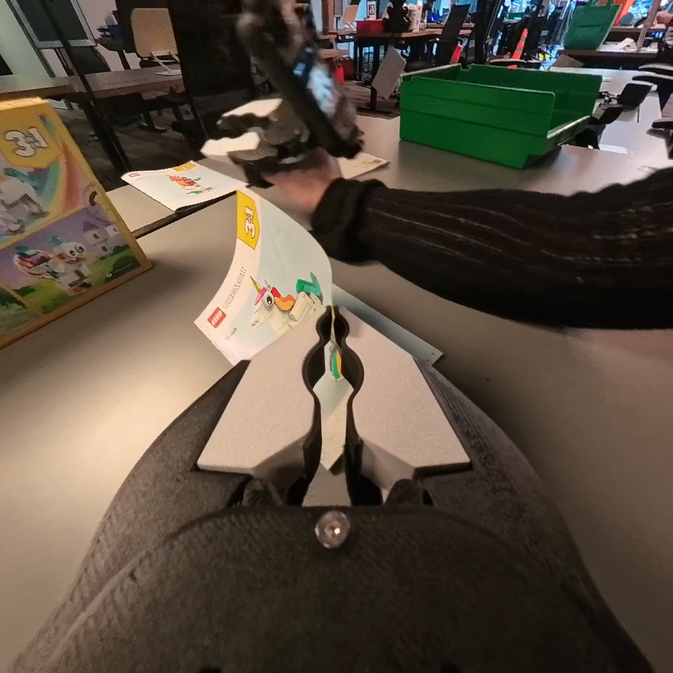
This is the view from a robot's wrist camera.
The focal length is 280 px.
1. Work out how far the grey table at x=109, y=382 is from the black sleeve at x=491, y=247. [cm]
about 31.5 centimeters
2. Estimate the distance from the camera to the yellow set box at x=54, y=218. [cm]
about 22.8 centimeters
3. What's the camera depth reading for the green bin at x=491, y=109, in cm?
about 45.6 centimeters
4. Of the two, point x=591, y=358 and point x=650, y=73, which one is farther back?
point x=650, y=73
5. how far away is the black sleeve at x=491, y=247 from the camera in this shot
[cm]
about 22.8 centimeters
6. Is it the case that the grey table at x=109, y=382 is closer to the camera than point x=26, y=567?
no
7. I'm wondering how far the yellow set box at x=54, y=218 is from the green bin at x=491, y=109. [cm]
about 59.6 centimeters
